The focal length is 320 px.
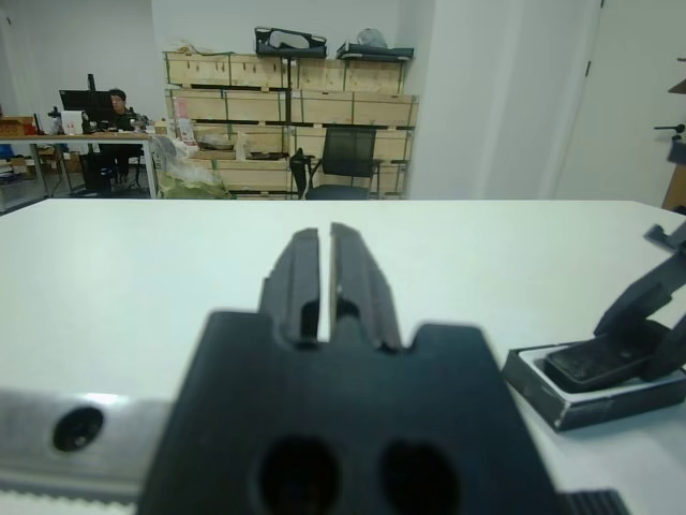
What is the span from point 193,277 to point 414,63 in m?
2.685

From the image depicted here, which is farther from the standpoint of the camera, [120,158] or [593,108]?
[120,158]

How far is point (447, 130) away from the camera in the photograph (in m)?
2.401

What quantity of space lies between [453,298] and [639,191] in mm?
2648

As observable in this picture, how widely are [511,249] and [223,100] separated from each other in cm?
241.3

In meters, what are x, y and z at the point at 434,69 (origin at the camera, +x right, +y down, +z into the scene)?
(0.766, -1.359, 2.251)

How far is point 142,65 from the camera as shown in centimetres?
307.6

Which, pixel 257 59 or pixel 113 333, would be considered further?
pixel 257 59

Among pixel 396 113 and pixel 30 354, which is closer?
pixel 30 354

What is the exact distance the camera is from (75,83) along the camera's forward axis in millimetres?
3090

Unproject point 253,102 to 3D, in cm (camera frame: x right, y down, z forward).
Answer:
(-54.2, -115.5, 232.3)

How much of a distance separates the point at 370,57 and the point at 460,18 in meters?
0.656

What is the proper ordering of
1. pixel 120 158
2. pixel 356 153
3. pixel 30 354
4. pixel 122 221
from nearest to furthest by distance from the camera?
pixel 30 354 < pixel 122 221 < pixel 356 153 < pixel 120 158

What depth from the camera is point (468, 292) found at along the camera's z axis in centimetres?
33.2

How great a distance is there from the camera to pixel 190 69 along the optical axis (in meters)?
2.305

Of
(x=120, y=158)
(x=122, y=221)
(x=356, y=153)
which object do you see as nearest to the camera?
(x=122, y=221)

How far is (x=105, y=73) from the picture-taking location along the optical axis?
308.0 centimetres

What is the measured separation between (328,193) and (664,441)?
2.017 meters

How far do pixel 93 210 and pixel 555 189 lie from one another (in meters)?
3.170

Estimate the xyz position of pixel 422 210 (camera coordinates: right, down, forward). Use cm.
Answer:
(19.2, -9.8, 63.4)

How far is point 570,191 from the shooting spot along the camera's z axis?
99.14 inches

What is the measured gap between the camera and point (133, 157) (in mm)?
2953

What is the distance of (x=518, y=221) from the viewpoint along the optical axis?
1.914ft
